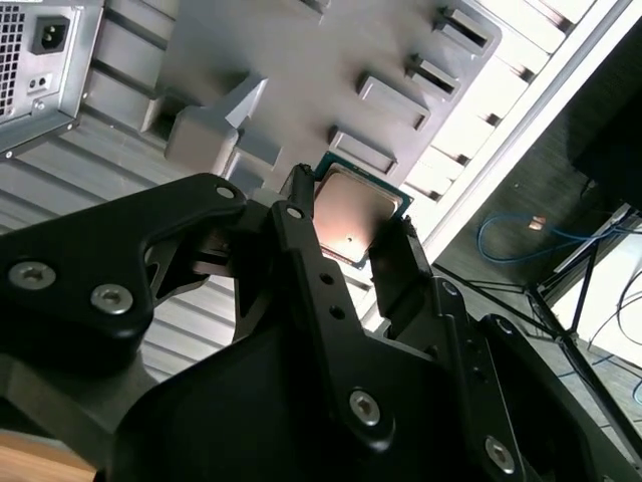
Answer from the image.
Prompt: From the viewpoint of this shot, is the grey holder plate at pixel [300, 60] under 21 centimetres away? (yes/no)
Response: No.

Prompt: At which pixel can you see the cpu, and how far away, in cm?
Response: [352, 212], 14.9 centimetres

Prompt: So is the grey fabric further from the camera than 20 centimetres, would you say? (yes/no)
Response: I can't see the grey fabric here.

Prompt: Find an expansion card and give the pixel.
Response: I can't spot any expansion card.

